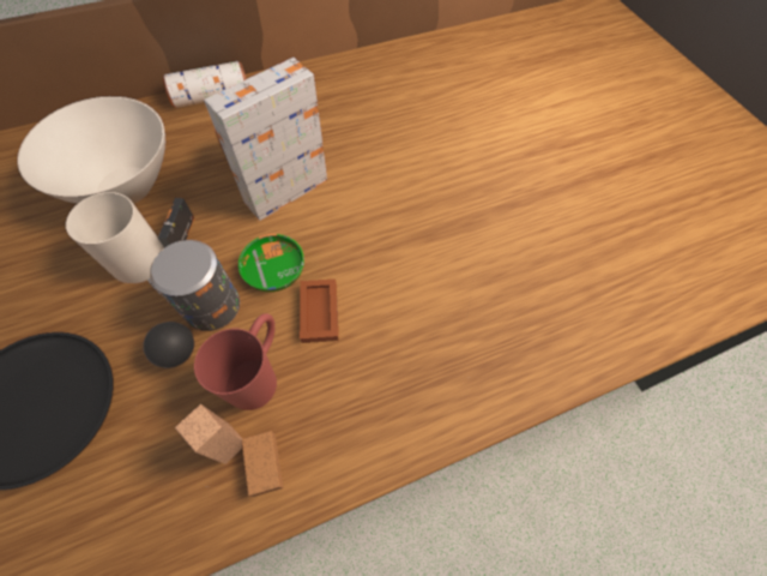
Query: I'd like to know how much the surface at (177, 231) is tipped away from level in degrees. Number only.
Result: 90
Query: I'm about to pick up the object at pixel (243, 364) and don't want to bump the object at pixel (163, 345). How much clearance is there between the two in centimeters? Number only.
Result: 4.8
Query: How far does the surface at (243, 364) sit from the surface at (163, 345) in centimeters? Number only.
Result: 9.5
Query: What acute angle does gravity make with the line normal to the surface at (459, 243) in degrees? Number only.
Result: 0
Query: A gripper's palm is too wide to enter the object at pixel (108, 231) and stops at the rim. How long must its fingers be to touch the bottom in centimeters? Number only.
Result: 9.5
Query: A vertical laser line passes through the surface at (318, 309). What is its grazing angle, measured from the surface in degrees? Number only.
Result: 90
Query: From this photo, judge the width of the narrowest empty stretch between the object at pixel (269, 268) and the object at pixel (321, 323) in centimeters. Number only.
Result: 0.7
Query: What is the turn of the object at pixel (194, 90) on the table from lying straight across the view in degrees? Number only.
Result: 19
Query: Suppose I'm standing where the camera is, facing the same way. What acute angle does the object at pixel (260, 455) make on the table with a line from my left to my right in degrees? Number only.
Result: 74
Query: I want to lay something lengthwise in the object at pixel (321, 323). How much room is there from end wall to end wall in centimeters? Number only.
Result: 6.7
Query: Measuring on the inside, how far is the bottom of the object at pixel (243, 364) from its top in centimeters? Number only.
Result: 9.1
